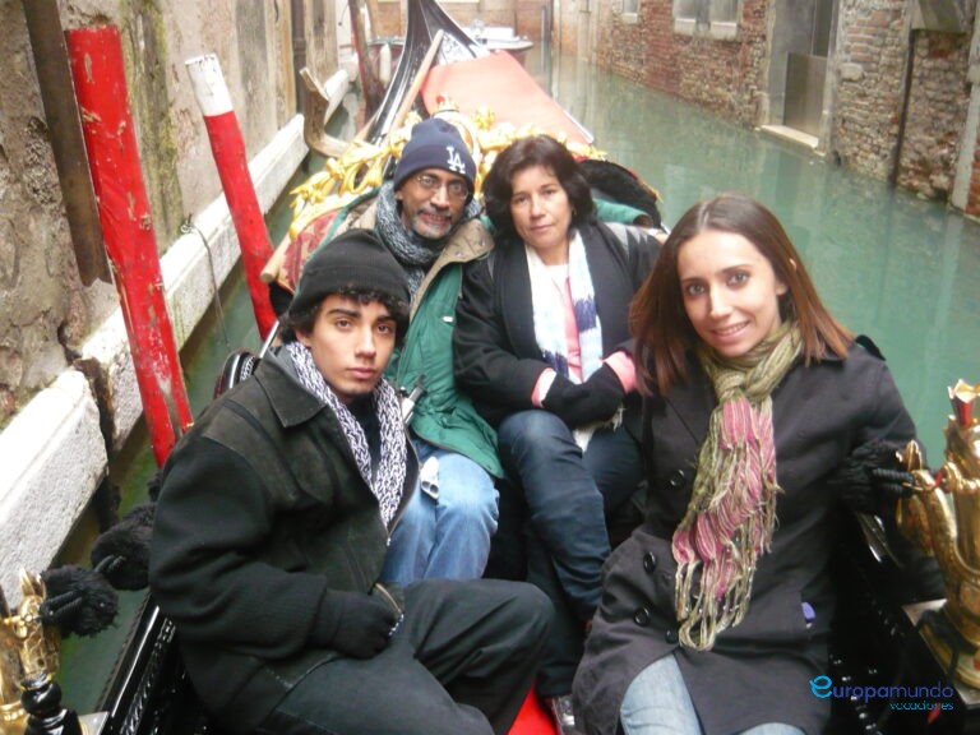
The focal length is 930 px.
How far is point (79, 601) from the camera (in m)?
1.145
